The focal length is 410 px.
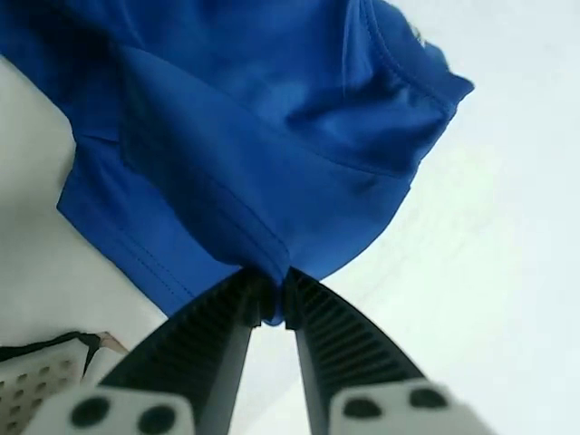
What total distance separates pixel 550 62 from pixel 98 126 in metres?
0.274

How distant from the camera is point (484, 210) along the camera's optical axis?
271 mm

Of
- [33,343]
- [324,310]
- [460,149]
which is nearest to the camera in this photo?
[324,310]

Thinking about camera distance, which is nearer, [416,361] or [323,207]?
[323,207]

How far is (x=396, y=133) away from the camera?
0.234 m

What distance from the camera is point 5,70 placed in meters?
0.194

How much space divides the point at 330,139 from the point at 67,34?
135 mm

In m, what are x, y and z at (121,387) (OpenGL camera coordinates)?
(-0.034, -0.033, -0.079)

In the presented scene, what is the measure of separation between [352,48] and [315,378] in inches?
7.25

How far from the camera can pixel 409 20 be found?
0.237m

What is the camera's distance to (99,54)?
18.9 centimetres

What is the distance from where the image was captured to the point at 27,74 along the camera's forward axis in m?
0.194

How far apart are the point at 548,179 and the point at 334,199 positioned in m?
0.162

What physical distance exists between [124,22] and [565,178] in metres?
0.287

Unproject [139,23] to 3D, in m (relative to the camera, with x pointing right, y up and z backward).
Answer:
(-0.076, 0.094, -0.197)

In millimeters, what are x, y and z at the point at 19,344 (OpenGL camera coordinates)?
(-144, -66, -211)

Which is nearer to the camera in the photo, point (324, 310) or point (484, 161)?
point (324, 310)

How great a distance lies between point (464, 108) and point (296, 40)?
0.115 meters

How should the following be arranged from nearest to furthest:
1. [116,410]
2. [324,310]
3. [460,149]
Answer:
[116,410]
[324,310]
[460,149]

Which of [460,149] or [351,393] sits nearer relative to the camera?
[351,393]

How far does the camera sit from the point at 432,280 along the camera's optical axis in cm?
26.9

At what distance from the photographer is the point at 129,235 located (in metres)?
0.218

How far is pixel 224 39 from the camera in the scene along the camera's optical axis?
208mm
